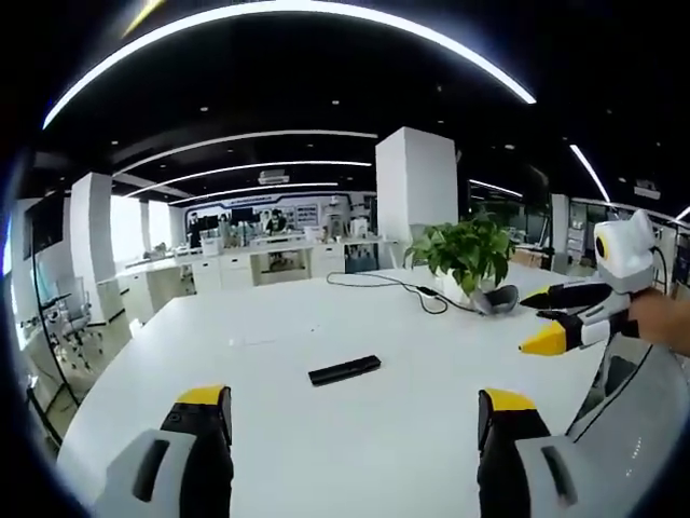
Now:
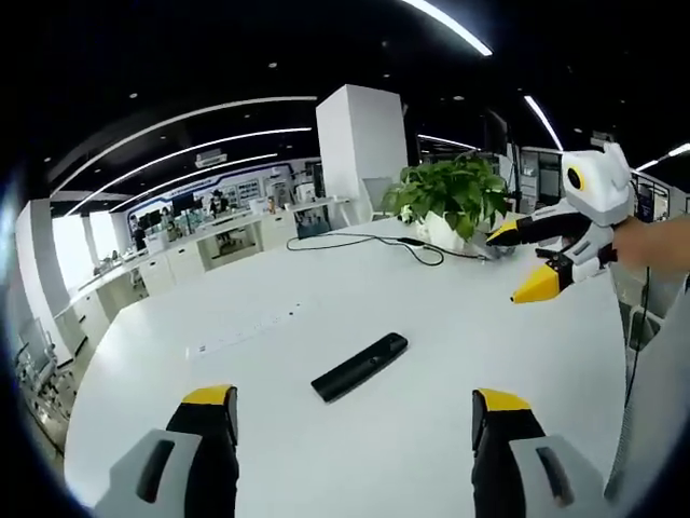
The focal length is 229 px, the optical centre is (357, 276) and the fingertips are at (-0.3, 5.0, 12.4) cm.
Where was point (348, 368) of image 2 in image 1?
[334, 369]
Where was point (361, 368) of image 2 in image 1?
[343, 371]
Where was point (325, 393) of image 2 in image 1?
[315, 380]
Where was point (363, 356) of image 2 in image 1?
[348, 365]
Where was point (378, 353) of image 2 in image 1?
[358, 366]
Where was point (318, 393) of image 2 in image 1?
[310, 379]
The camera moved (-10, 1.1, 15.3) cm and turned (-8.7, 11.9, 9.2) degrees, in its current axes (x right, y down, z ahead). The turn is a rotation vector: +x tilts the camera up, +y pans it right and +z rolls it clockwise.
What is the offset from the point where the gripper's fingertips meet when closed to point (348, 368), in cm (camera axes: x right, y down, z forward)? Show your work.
In image 1: (334, 369)
Lens distortion: small
Without the rotation = (334, 369) rotated by (8.7, -11.9, -9.2) degrees = (299, 339)
Disparity in x = 299 - 348 = -49 px
Pixels from centre = 299 - 357 = -58 px
Depth = (focal length * move right - pixels from centre * move ahead) / disparity = (229 * (-10) - (-58) * 15.3) / (-49) = (-2290 - (-887.4)) / (-49) = -1402.6 / (-49) = 28.6 cm
Right of the camera ~ -1.3 cm
Down from the camera ~ 12.1 cm
From the fingertips = (right, down, depth) - fingertips = (-1.3, 12.1, 28.6) - (-0.3, 5.0, 12.4) = (-1.0, 7.1, 16.2) cm
Between the fingers? no
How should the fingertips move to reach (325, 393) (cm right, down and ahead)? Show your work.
In image 1: (315, 380)
Lens distortion: small
Without the rotation = (315, 380) rotated by (8.7, -11.9, -9.2) degrees = (282, 354)
Disparity in x = 282 - 325 = -43 px
Pixels from centre = 282 - 357 = -75 px
Depth = (focal length * move right - pixels from centre * move ahead) / disparity = (229 * (-10) - (-75) * 15.3) / (-43) = (-2290 - (-1147.5)) / (-43) = -1142.5 / (-43) = 26.6 cm
Right of the camera ~ -4.2 cm
Down from the camera ~ 15.1 cm
From the fingertips = (right, down, depth) - fingertips = (-4.2, 15.1, 26.6) - (-0.3, 5.0, 12.4) = (-3.9, 10.1, 14.2) cm
Between the fingers? no
